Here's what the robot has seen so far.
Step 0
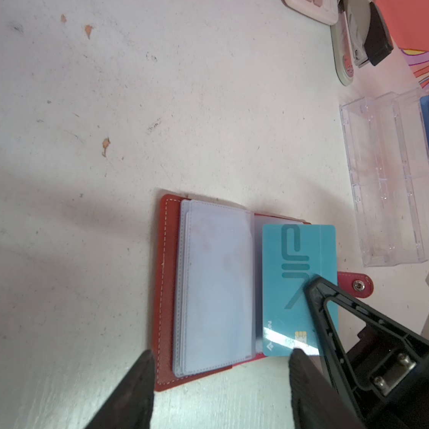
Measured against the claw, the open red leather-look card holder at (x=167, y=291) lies left.
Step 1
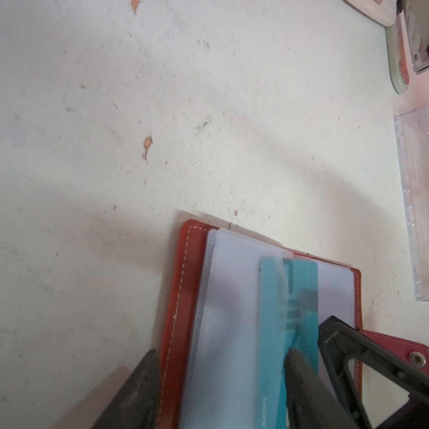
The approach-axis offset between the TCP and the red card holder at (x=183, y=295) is 2.6 cm.
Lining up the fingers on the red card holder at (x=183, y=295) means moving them 1.6 cm to the left and 0.8 cm up.
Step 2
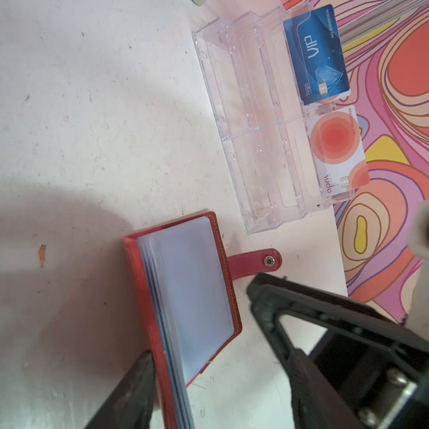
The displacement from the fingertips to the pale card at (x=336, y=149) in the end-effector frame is 13.3 cm to the right, 2.4 cm up and 23.1 cm forward.
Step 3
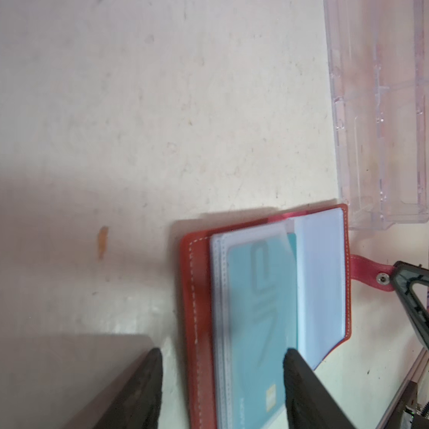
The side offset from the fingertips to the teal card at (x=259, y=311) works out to 1.8 cm to the right.
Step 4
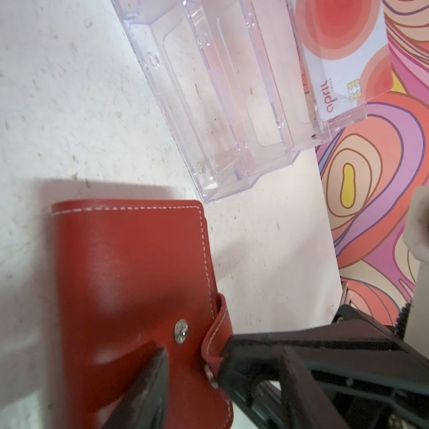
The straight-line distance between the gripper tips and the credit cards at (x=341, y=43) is 18.1 cm.
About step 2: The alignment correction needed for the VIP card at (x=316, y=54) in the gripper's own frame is 10.6 cm to the right and 11.4 cm up.
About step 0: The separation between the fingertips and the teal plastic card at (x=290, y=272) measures 10.4 cm.
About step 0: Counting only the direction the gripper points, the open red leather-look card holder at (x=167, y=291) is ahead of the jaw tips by 5.6 cm.
